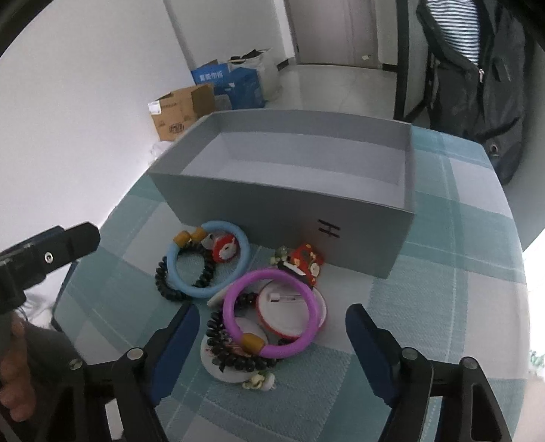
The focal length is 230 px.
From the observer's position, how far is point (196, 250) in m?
0.175

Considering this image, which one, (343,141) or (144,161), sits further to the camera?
(144,161)

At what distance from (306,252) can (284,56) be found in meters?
2.524

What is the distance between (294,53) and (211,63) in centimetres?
126.8

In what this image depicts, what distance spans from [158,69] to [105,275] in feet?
3.706

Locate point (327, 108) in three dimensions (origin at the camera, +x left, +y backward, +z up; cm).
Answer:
(-31.2, -120.5, 66.5)

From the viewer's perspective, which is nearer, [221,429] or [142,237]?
[221,429]

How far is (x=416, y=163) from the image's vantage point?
0.652 ft

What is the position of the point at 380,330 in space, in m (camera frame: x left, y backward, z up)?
(-0.043, -0.076, -0.042)

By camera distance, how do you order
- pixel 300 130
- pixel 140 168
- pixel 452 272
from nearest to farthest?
pixel 452 272 → pixel 300 130 → pixel 140 168

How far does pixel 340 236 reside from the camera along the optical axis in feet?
0.399

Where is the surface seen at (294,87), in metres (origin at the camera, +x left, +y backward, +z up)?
(-0.159, -1.526, 1.020)

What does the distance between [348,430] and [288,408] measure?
37 millimetres

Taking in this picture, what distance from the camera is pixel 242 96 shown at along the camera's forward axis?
3.694 ft

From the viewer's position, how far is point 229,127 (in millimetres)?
215

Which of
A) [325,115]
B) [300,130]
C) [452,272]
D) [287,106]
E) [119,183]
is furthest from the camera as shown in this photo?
[287,106]

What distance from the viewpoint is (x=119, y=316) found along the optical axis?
0.149m

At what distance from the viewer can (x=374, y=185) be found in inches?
7.25

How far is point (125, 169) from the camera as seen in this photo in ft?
2.909

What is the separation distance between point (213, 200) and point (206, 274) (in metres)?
0.052

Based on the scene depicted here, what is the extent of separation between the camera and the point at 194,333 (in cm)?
9.1

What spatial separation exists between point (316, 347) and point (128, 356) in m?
0.099

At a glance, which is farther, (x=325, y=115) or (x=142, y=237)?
(x=142, y=237)
